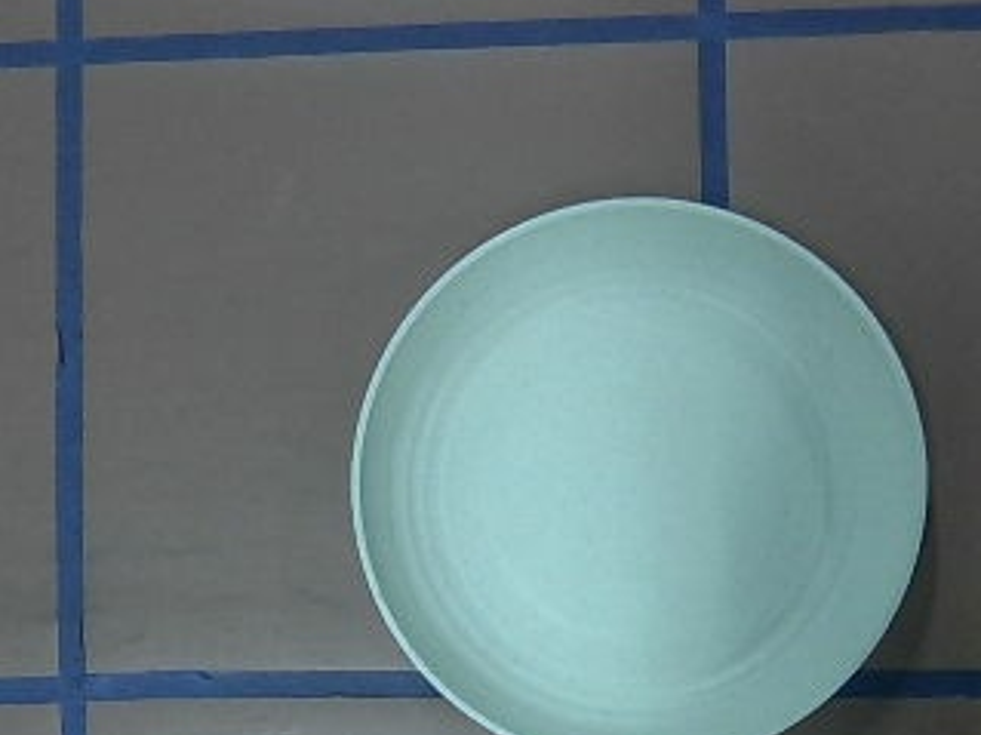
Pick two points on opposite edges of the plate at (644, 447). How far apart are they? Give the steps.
Physical size: about 20.0 cm
Edges: (352, 482), (924, 482)
Size in the image = 924 - 352 = 572 px
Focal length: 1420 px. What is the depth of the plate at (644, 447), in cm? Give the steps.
Depth = focal length * physical size / size in the image = 1420 * 20.0 / 572 = 49.7 cm
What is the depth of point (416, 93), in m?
0.53
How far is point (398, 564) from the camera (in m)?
0.52
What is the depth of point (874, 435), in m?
0.50
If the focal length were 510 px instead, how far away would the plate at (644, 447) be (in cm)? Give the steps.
Depth = focal length * physical size / size in the image = 510 * 20.0 / 572 = 17.8 cm
